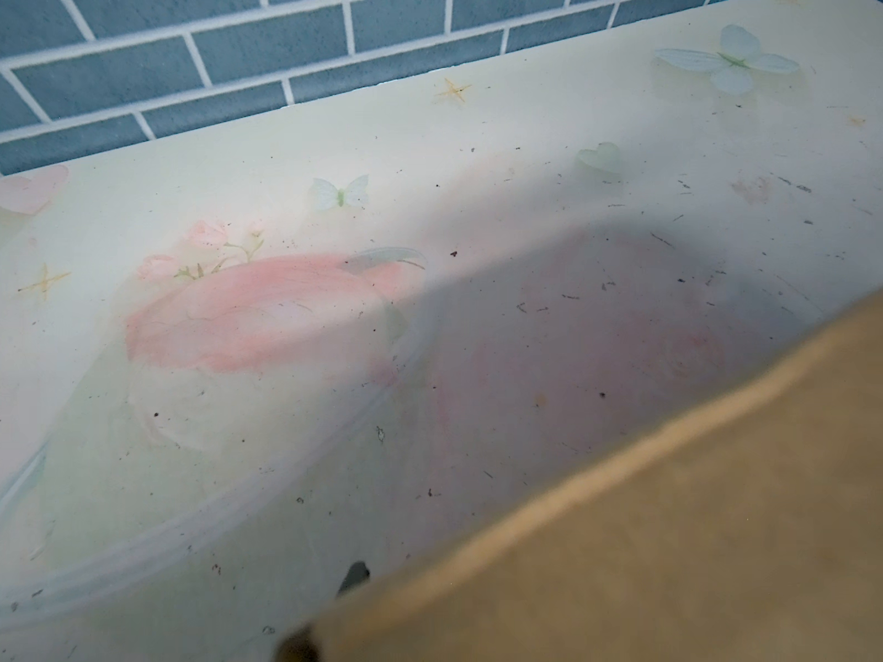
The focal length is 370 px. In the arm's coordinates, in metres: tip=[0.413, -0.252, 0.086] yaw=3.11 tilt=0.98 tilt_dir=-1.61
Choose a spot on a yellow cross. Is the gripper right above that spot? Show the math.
Yellow cross: pixel (44, 283)
Where the gripper would land: (406, 581)
Error right in the image ~ -0.234 m
Error up in the image ~ 0.159 m
Image right, in the arm's axes = (cos(yaw), sin(yaw)) = (cos(3.11), sin(3.11)) = (-1.000, 0.032)
Image up, in the arm's axes = (-sin(yaw), cos(yaw)) = (-0.032, -1.000)
Move = error right * image right + error up * image up = -0.234 * (-1.000, 0.032) + 0.159 * (-0.032, -1.000) = (0.229, -0.166) m
Target = tip + move = (0.413, -0.252) + (0.229, -0.166) = (0.642, -0.418) m
Length of the move = sqrt(0.229**2 + (-0.166)**2) = 0.283 m
Lined up (within 0.02 m)? 0.283 >= 0.02, so no
